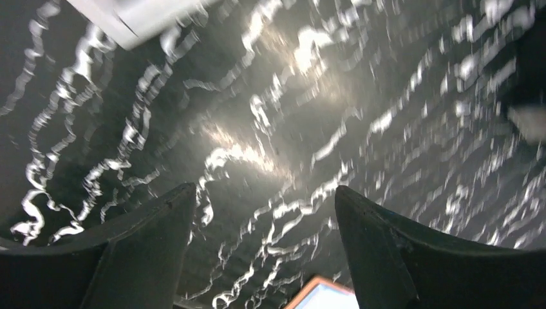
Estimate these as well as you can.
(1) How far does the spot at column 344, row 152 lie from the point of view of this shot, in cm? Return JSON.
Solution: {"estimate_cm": 33.2}
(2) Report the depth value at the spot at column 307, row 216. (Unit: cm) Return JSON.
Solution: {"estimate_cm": 36.1}
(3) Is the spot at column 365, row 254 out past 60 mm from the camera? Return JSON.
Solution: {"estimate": true}
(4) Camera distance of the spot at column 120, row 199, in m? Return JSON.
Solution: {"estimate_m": 0.306}
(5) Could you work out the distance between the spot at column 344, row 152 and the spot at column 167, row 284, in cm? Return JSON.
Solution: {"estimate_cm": 26.3}
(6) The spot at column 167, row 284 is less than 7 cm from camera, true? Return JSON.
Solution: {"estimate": false}
